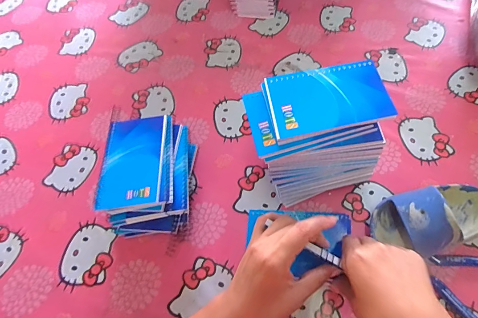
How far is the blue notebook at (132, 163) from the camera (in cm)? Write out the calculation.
Endpoints: (131, 119), (131, 210)
True size ~ 12.7 cm
Size in the image = 210 - 119 = 91 px
Focal length ~ 300 px
Depth = focal length * true size / size in the image = 300 * 12.7 / 91 = 41.9 cm
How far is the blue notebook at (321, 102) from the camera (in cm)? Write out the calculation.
Endpoints: (269, 113), (384, 86)
True size ~ 13.4 cm
Size in the image = sqrt((384 - 269)**2 + (113 - 86)**2) = 118 px
Depth = focal length * true size / size in the image = 300 * 13.4 / 118 = 34.1 cm
